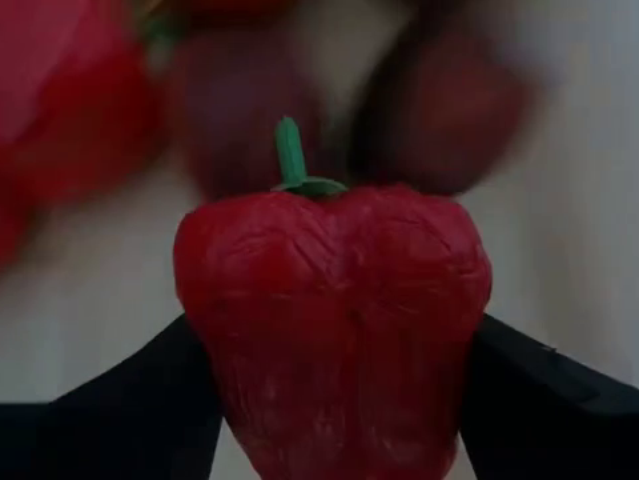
* **camera depth of the spot at pixel x=364, y=38:** 209 millimeters
* **range the spot at pixel x=364, y=38 to the spot at pixel x=13, y=302:** 201 millimeters
* **extra camera distance the spot at pixel x=13, y=302 compared to the spot at pixel x=119, y=39:** 43 millimeters
